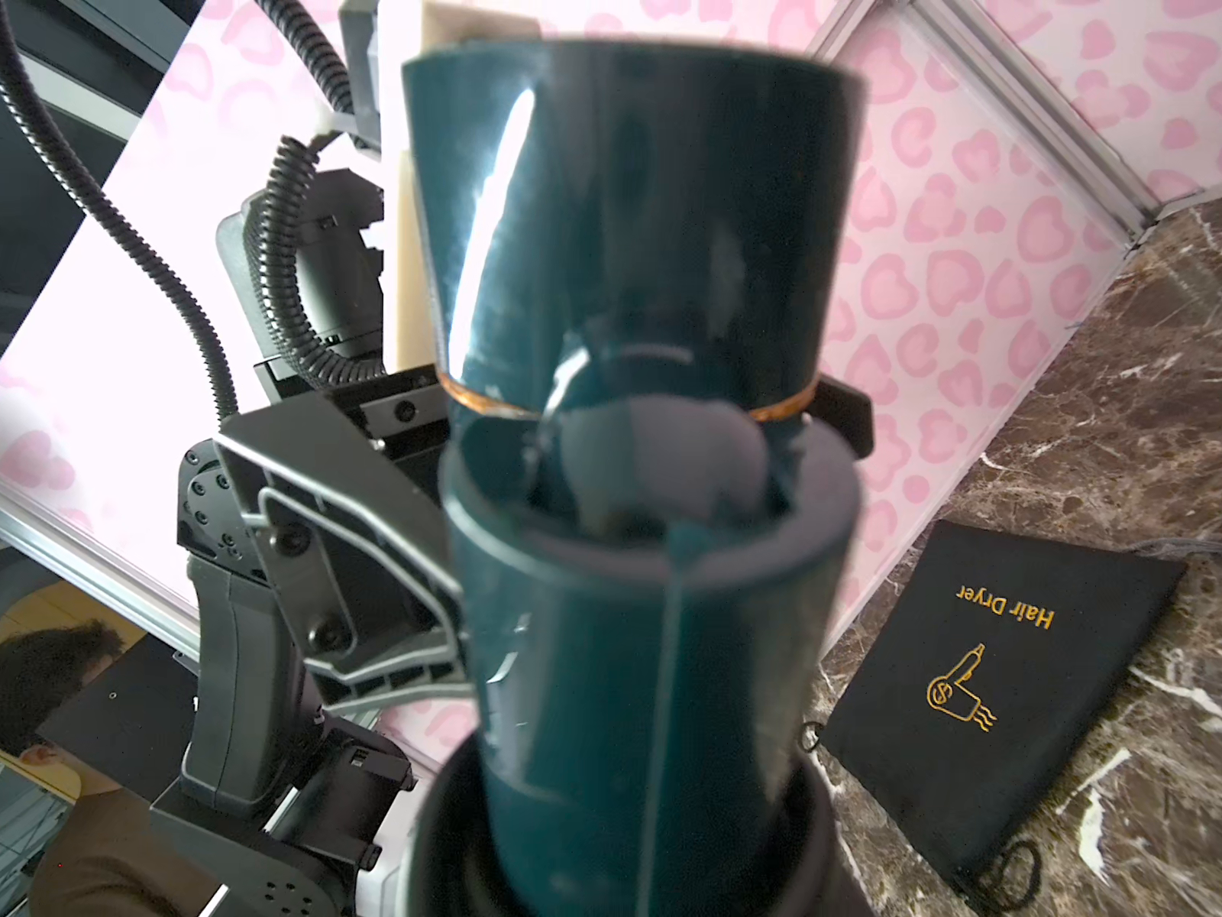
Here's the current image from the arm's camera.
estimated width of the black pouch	0.19 m.
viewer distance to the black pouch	0.41 m.
